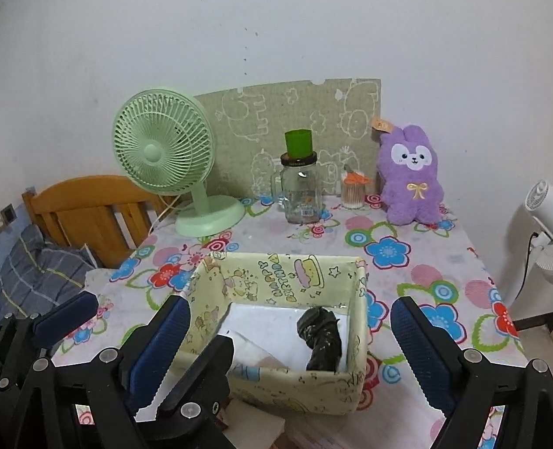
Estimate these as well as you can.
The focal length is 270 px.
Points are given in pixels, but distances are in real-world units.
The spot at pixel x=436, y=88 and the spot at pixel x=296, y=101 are 13 in apart.
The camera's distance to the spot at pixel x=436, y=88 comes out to 19 in.
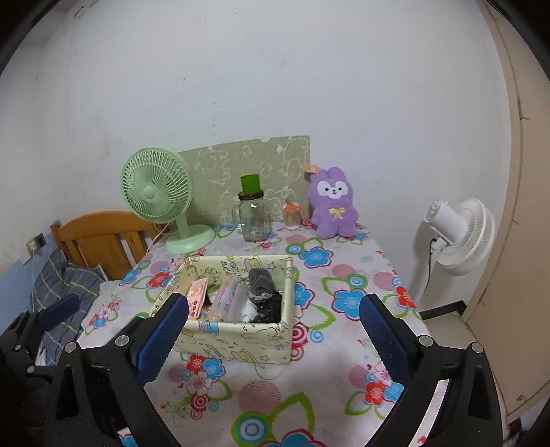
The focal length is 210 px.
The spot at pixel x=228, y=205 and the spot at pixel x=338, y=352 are 23 in apart.
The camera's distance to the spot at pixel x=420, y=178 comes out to 25 in.
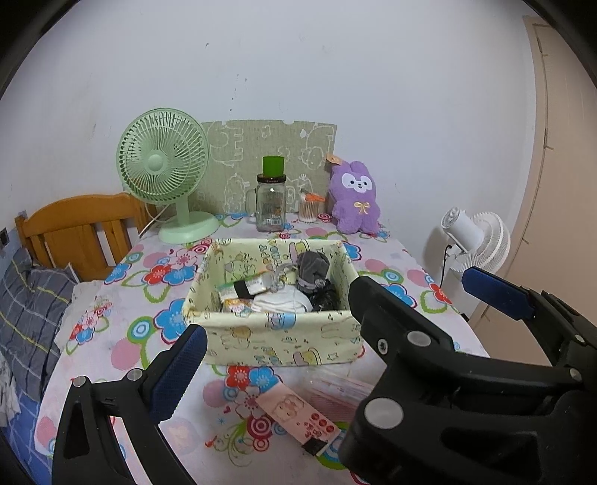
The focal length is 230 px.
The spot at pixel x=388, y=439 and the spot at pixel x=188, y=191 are 21 in apart.
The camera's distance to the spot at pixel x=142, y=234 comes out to 21 in.
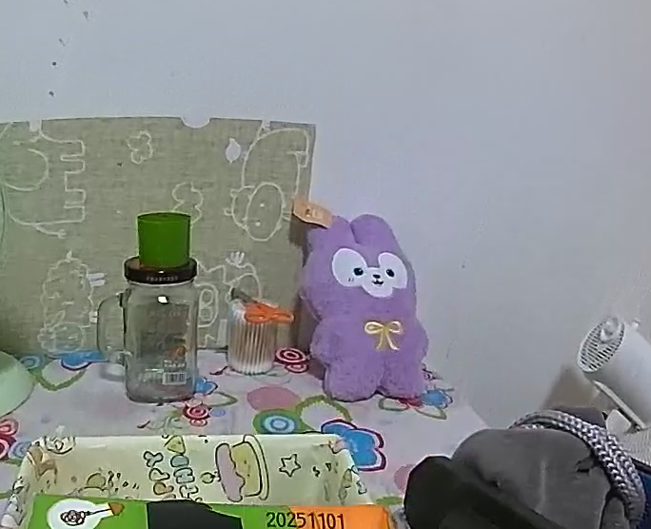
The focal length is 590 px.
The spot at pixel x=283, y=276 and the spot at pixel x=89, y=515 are 25 in apart.
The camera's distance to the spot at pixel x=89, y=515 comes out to 4 in.
